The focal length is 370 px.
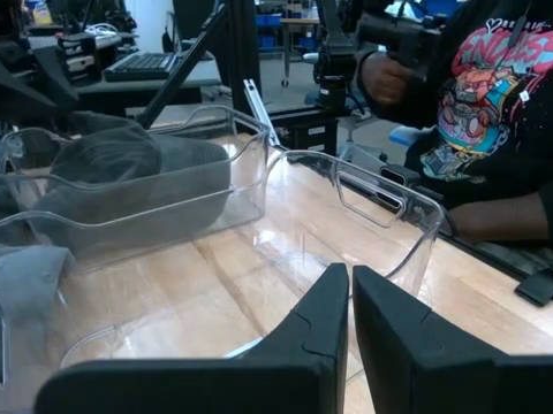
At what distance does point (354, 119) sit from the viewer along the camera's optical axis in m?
0.949

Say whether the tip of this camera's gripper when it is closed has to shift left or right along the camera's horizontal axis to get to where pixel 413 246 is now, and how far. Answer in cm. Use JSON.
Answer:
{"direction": "right", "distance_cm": 13.3}

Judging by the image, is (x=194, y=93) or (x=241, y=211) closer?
(x=241, y=211)

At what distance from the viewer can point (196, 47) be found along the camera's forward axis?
71.2 centimetres

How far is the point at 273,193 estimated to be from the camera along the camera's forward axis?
0.538 m

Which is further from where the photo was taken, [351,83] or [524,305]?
[351,83]

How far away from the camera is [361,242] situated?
0.419 m

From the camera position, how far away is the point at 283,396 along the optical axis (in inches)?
1.38

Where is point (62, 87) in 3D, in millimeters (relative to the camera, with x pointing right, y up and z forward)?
(-225, 126, 416)

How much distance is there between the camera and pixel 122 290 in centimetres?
36.4

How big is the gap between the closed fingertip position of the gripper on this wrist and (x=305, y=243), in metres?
0.314

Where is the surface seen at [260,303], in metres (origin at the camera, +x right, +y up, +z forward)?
(-0.013, -0.087, 0.339)

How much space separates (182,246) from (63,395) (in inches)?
15.57

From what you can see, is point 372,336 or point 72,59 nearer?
point 372,336

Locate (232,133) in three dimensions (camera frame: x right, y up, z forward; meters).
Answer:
(-0.092, 0.155, 0.805)

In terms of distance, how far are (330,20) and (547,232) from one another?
634 mm

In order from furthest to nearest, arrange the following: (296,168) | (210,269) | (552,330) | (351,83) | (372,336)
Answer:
1. (351,83)
2. (296,168)
3. (210,269)
4. (552,330)
5. (372,336)

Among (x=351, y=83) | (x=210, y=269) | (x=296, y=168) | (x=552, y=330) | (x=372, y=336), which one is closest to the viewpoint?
(x=372, y=336)

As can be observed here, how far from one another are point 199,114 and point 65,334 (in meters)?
0.629

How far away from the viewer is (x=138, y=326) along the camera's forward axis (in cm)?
32.2

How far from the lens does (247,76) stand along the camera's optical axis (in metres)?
0.767

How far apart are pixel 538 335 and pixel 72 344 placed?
0.380 meters

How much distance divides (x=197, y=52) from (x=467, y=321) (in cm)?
64.5

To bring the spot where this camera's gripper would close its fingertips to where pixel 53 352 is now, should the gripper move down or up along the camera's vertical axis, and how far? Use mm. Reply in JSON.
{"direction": "down", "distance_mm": 91}

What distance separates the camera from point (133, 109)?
1011 mm

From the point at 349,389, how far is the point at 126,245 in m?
0.275

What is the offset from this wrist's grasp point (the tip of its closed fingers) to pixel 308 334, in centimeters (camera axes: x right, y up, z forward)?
(-1.5, -0.2, -4.3)
